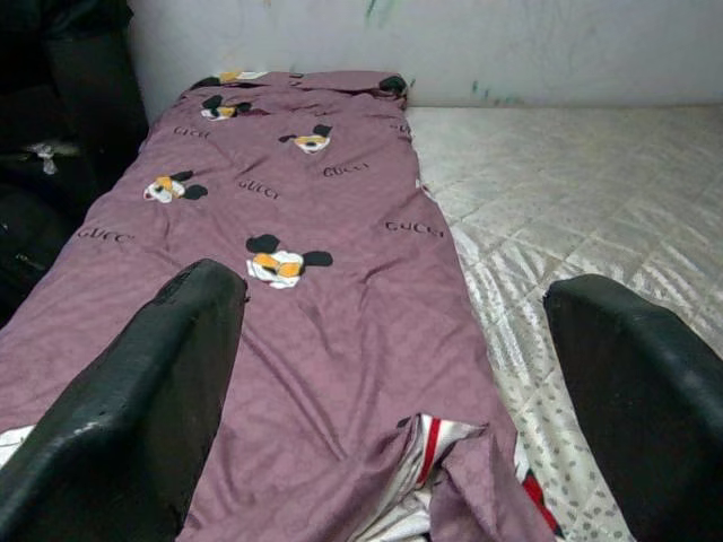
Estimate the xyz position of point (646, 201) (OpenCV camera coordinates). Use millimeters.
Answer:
(562, -131, 901)

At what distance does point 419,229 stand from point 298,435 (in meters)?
0.41

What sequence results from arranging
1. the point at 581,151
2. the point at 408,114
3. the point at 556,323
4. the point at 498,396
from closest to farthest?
the point at 556,323 < the point at 498,396 < the point at 581,151 < the point at 408,114

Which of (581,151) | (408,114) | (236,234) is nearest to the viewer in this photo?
(236,234)

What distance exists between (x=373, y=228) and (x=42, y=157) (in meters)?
0.84

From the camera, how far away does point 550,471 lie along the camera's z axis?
1.479 feet

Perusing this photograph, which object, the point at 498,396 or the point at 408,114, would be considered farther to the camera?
the point at 408,114

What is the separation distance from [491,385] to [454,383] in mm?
40

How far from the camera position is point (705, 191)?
0.94 metres

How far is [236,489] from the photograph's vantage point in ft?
1.35

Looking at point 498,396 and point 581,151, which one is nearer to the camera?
point 498,396

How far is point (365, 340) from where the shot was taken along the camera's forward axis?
558mm

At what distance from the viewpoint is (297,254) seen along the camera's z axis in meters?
0.71

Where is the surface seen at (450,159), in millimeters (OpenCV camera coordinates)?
(206, -248, 1051)

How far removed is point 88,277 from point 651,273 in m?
0.84

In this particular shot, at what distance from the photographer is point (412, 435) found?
365mm

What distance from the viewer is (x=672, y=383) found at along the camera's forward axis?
6.3 centimetres

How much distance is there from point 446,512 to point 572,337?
0.32 metres

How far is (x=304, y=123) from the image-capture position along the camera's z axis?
1.11 metres

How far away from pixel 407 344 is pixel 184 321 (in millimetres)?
489

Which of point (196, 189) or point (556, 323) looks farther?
point (196, 189)

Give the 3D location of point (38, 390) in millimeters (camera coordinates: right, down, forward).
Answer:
(-354, 134, 511)

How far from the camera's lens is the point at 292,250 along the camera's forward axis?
0.72 m
